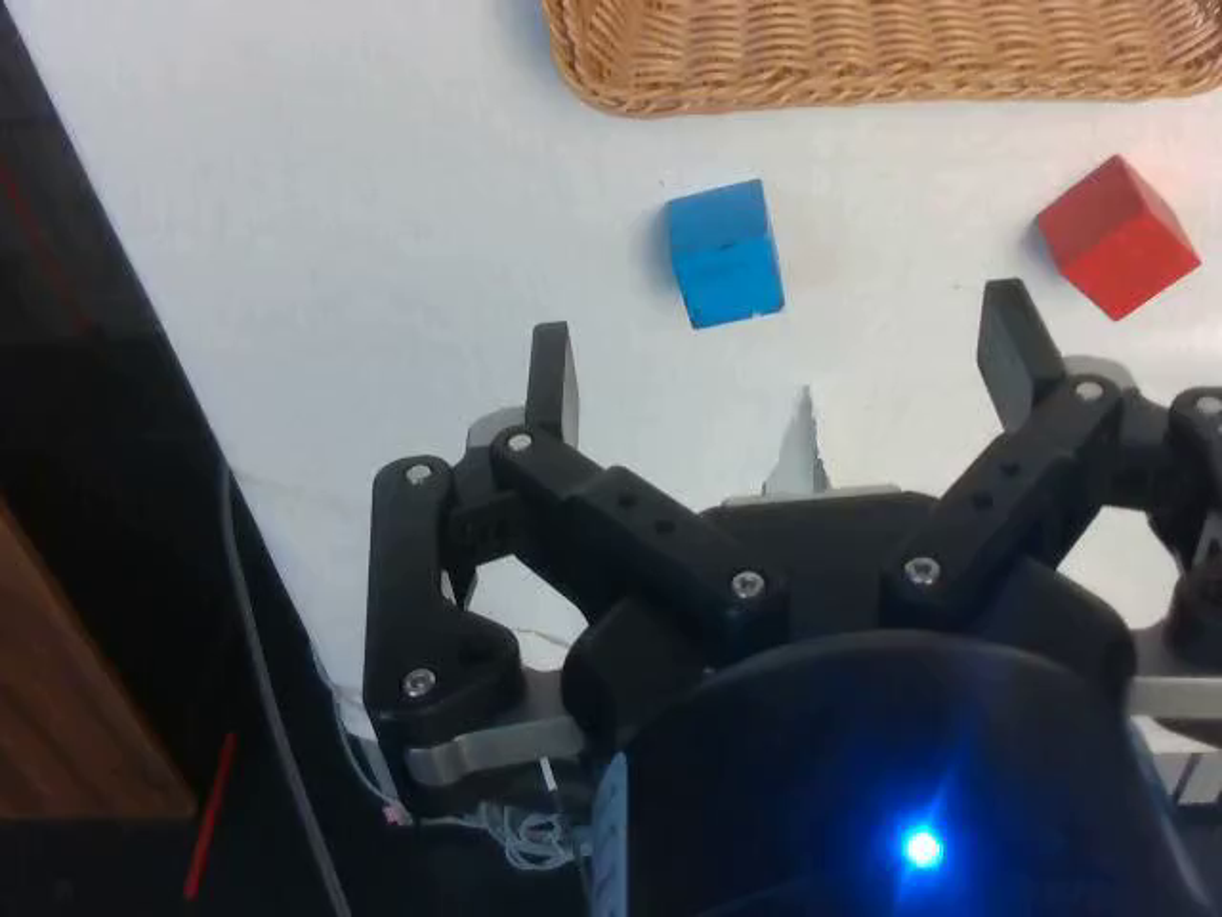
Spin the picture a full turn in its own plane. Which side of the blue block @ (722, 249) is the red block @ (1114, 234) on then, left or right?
right

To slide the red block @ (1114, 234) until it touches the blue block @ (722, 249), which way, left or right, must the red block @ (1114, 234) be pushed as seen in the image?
left

